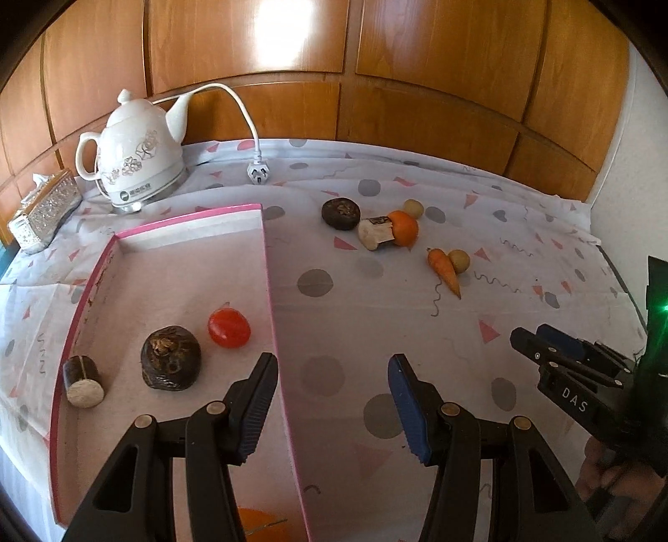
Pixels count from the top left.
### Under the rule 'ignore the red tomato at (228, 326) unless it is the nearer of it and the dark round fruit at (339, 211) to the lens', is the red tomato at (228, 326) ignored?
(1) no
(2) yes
(1)

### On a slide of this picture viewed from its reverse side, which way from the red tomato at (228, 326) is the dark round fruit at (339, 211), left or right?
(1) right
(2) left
(2)

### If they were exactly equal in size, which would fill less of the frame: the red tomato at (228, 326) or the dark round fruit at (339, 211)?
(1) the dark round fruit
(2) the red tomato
(1)

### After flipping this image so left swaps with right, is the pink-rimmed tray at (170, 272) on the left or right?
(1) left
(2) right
(2)

